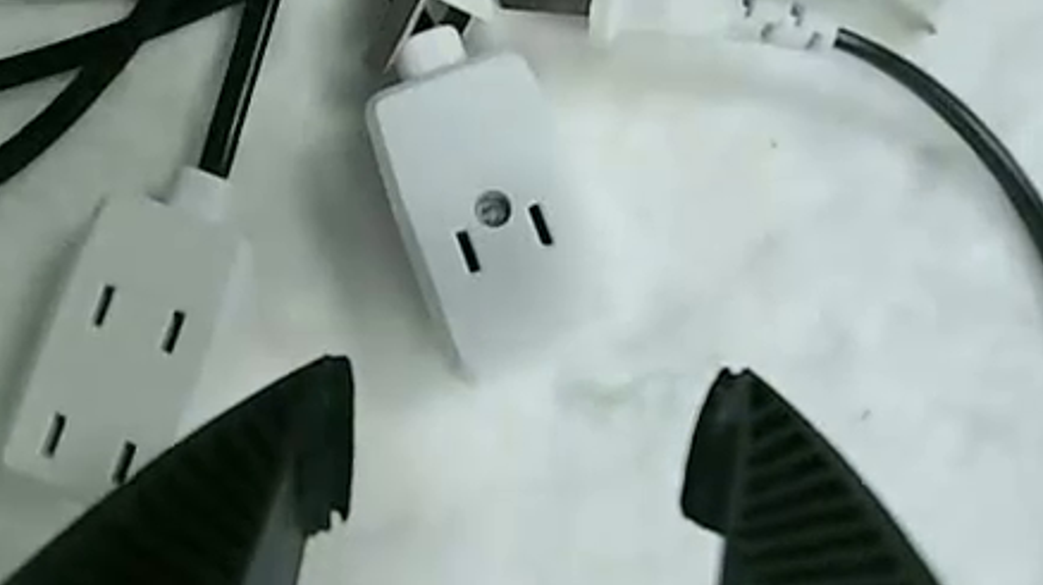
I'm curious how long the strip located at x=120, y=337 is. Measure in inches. Approx. 2.2 inches.
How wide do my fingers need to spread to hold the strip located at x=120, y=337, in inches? Approx. 1.0 inches.
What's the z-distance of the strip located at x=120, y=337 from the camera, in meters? Approx. 0.170 meters.
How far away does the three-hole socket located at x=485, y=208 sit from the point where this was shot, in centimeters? Approx. 16.9 centimeters.
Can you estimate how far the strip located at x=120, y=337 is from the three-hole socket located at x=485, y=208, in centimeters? Approx. 6.1 centimeters.
